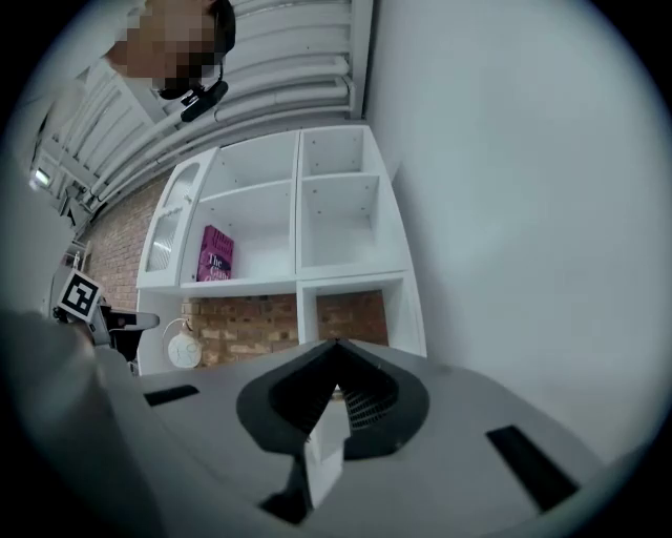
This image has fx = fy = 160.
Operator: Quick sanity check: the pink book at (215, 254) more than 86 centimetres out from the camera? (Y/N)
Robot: N
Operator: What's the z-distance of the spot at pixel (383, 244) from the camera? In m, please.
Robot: Its depth is about 0.539 metres.
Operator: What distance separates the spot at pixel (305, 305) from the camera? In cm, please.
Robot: It's roughly 39.0 centimetres from the lens.
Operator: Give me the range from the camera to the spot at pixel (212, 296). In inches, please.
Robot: Close to 24.6 inches.
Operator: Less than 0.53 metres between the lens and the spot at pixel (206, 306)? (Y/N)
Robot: N
